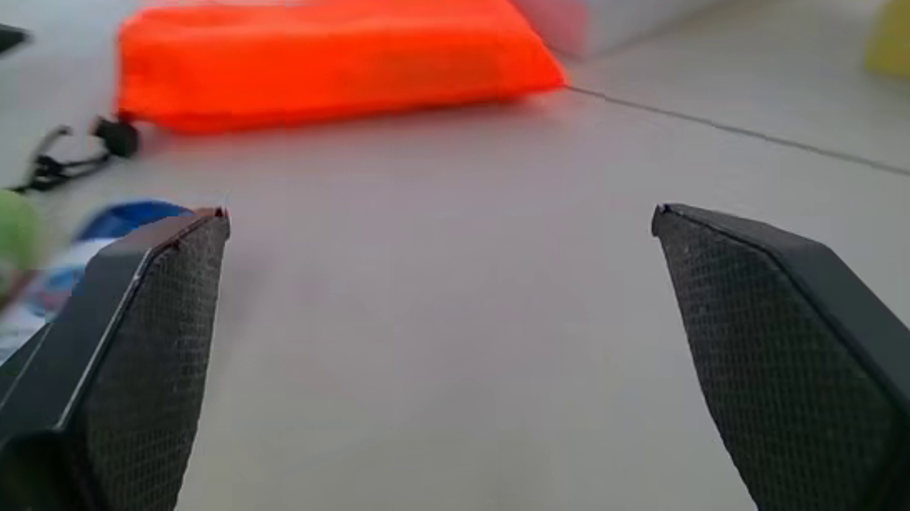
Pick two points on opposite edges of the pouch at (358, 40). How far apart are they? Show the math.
True size ≈ 19.1 cm
Opposite edges: (116, 70), (525, 21)
Apparent size = √((525 − 116)² + (70 − 21)²) = 412 px
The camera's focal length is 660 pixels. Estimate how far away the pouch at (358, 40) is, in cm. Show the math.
Depth = focal length × true size / apparent size = 660 × 19.1 / 412 = 30.6 cm
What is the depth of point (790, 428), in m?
0.07
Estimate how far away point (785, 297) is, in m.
0.07
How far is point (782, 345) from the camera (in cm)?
7.0
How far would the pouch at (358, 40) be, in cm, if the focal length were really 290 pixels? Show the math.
Depth = focal length × true size / apparent size = 290 × 19.1 / 412 = 13.4 cm
